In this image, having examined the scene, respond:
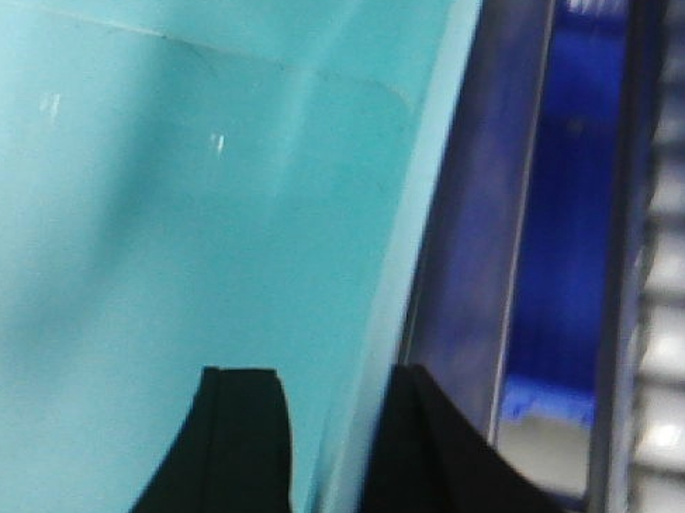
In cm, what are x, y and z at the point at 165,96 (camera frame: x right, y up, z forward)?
(-5.7, 5.2, 22.1)

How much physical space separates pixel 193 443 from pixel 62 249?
0.143 m

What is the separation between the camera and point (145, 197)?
0.218m

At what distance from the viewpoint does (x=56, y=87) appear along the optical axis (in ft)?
0.707

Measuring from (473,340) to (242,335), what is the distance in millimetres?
90

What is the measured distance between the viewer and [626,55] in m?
0.378

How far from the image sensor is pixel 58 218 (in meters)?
0.214

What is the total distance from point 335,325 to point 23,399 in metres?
0.098

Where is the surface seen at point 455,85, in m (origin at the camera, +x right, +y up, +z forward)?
(0.020, 0.031, 0.125)

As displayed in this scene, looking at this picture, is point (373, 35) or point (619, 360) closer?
point (373, 35)

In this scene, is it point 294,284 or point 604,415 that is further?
point 604,415

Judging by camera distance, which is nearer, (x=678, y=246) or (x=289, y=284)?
(x=289, y=284)

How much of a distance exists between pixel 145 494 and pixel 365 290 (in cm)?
15.9

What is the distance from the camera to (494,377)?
25.7 cm

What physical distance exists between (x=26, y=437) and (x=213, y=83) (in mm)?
124

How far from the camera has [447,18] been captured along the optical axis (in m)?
0.131

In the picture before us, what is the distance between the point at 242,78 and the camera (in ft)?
0.749

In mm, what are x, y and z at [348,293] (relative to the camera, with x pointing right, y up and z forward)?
(2, -12, 234)

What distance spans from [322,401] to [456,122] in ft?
0.420

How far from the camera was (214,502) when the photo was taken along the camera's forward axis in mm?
81

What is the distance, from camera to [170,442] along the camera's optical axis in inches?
8.42
